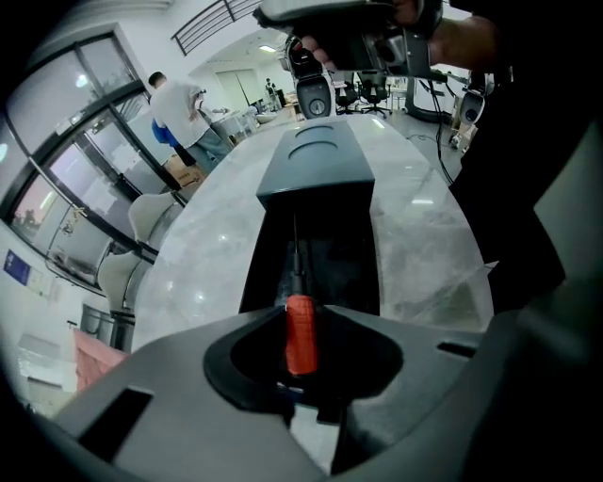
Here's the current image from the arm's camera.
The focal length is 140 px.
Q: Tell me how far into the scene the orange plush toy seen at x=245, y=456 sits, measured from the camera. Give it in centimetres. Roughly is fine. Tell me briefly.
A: I can't see the orange plush toy here.
Q: Point to the open black box.
A: x=317, y=247
Q: nearer the camera? the surface at x=402, y=311 or the surface at x=237, y=161
Use a full sentence.
A: In the depth comparison of the surface at x=402, y=311 and the surface at x=237, y=161, the closer one is the surface at x=402, y=311.
